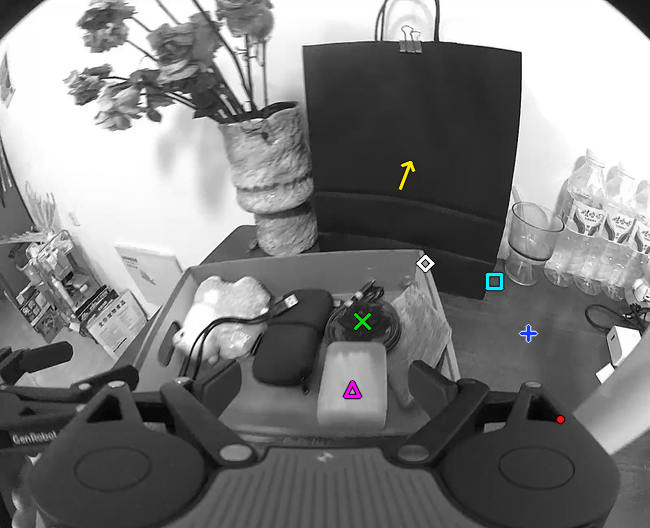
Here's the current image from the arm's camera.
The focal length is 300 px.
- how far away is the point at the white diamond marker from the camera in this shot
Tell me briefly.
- Estimated at 0.340 metres.
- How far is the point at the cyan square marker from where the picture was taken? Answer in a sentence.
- That's 0.407 metres.
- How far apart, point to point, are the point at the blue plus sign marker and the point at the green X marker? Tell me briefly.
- 0.225 metres
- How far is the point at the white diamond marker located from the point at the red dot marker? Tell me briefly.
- Close to 0.292 metres.
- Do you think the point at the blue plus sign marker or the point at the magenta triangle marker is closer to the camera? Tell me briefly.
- The point at the magenta triangle marker, it seems.
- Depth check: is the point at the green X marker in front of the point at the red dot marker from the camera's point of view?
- nope
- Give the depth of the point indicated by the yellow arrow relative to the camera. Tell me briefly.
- Around 0.318 metres.
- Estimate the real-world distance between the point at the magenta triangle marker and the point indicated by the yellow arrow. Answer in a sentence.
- My estimate is 0.256 metres.
